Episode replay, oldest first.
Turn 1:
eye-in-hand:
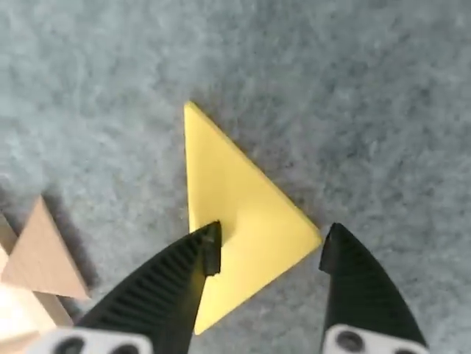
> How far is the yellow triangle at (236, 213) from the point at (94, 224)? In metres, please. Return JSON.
{"answer_m": 0.054}
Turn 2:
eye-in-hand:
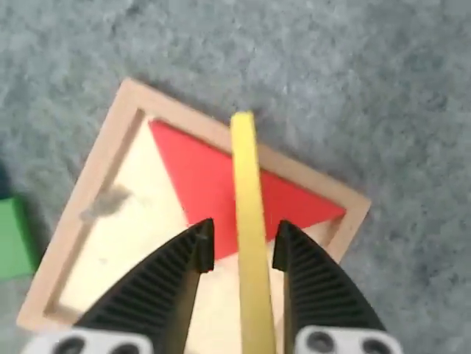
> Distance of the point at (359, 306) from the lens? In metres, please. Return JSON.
{"answer_m": 0.087}
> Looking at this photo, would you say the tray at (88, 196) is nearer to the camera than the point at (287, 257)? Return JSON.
{"answer": false}
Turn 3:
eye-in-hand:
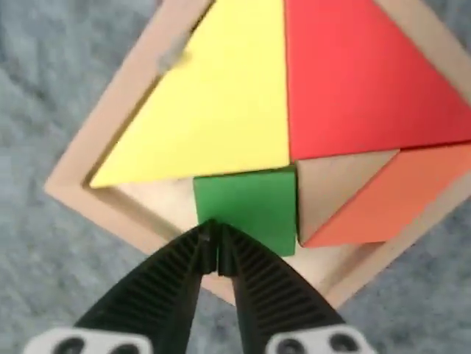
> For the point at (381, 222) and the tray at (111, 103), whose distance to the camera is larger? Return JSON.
{"answer": "point at (381, 222)"}
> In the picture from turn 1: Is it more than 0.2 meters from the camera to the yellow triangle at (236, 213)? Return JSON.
{"answer": false}
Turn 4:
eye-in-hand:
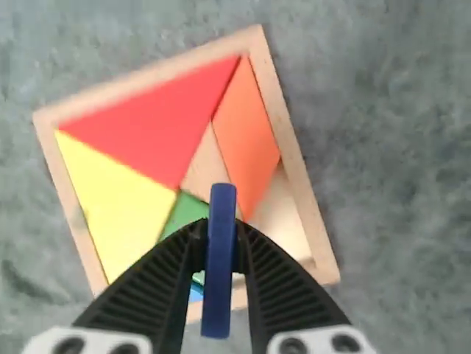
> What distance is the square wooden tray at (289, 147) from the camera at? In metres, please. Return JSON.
{"answer_m": 0.152}
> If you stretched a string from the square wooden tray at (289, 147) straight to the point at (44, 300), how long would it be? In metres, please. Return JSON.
{"answer_m": 0.156}
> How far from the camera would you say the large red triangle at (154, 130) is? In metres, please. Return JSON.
{"answer_m": 0.157}
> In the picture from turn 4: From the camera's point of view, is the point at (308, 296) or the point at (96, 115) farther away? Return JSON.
{"answer": "point at (96, 115)"}
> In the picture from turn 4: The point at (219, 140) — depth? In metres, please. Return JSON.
{"answer_m": 0.154}
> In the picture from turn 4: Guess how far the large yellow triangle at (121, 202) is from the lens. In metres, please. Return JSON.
{"answer_m": 0.161}
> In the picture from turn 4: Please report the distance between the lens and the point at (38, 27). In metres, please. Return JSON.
{"answer_m": 0.172}
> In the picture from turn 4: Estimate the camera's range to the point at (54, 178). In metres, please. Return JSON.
{"answer_m": 0.168}
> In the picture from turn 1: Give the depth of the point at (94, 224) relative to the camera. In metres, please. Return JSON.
{"answer_m": 0.126}
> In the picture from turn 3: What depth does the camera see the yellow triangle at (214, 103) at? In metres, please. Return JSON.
{"answer_m": 0.102}
